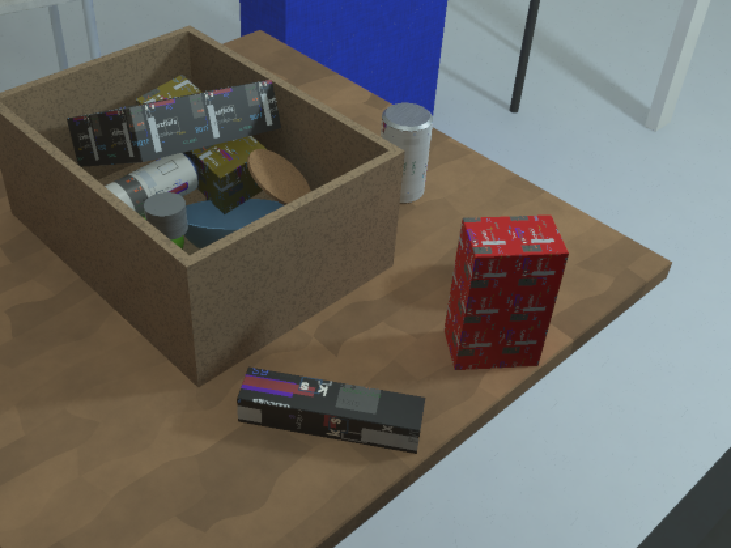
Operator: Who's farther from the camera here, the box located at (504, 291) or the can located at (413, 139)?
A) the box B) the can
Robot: B
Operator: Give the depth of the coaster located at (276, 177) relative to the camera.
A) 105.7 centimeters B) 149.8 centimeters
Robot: A
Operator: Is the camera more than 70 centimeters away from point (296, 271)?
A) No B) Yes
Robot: B
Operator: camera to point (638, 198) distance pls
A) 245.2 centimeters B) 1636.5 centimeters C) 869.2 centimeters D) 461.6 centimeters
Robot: A
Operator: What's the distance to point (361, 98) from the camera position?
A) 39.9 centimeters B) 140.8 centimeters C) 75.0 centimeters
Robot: B
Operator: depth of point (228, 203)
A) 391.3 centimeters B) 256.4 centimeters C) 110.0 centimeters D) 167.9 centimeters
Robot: C
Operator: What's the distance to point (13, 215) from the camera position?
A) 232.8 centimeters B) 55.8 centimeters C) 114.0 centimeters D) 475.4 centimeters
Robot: C
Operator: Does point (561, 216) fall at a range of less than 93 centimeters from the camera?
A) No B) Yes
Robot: A
